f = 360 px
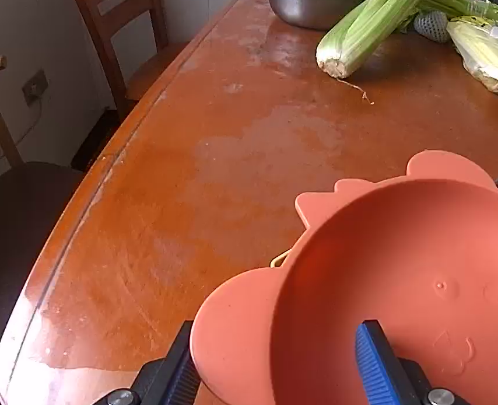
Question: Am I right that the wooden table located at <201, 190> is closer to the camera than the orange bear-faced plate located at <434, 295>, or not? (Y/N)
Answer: N.

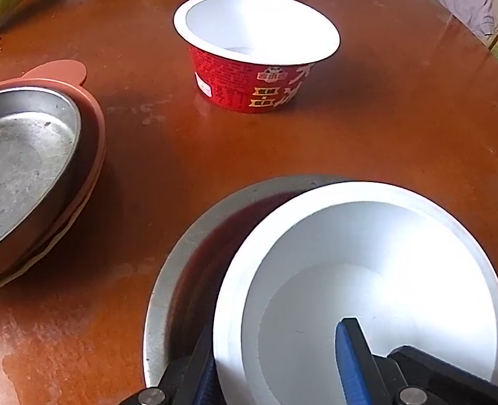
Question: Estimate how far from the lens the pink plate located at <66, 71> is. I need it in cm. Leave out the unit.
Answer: 19.4

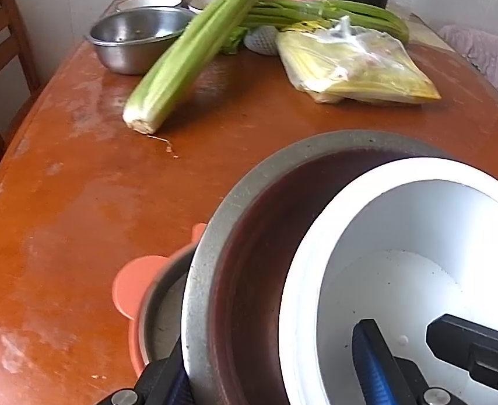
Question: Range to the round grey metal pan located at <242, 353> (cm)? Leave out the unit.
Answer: 9.9

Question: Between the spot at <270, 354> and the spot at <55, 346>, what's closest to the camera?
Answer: spot at <270, 354>

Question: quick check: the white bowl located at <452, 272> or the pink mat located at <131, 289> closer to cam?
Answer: white bowl

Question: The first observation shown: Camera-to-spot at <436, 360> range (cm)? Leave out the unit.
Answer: 11.4

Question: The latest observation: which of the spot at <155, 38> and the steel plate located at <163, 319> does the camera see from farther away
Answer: spot at <155, 38>

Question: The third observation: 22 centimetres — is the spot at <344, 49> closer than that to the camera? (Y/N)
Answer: N.

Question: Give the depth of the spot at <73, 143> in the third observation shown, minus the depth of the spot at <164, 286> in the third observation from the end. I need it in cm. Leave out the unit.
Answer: 17.4

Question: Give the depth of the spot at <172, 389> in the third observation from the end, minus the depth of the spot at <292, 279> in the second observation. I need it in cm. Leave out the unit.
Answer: -6.5

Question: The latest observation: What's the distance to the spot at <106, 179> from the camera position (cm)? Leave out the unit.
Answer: 33.1

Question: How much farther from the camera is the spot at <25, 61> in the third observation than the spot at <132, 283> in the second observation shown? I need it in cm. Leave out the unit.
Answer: 82.4

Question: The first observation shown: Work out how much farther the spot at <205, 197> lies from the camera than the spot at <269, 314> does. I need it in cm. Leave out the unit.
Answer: 13.2

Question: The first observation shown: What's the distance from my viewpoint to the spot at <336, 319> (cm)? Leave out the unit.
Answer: 12.2

